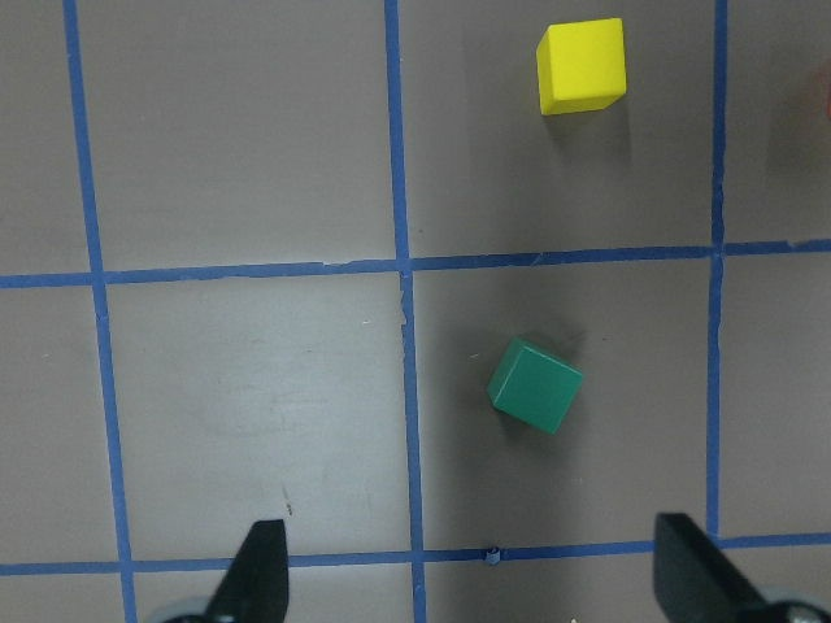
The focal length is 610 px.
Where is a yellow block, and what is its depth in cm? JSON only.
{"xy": [581, 64], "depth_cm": 41.5}
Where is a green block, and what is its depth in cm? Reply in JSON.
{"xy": [535, 386], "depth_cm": 44.1}
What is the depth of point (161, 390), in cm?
49.4
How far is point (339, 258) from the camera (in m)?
0.477
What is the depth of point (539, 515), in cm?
51.1
